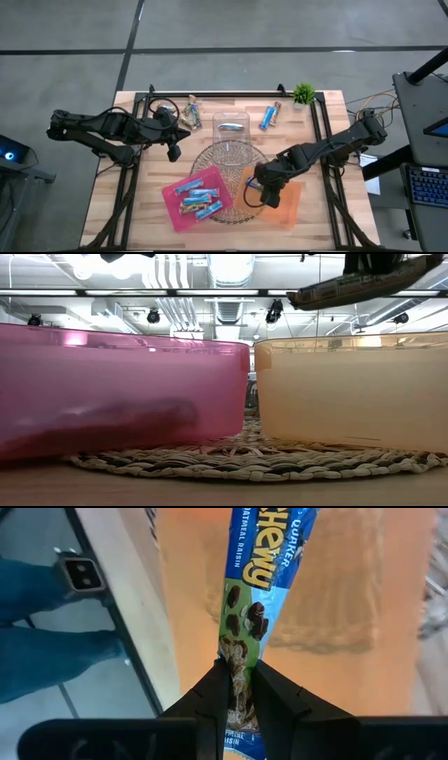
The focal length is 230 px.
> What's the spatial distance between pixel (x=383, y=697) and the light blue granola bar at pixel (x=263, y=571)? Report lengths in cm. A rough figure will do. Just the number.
22
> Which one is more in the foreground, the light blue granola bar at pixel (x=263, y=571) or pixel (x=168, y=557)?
light blue granola bar at pixel (x=263, y=571)
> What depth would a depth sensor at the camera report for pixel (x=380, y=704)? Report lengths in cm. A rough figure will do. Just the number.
23
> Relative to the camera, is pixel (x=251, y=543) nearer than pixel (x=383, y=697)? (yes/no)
yes
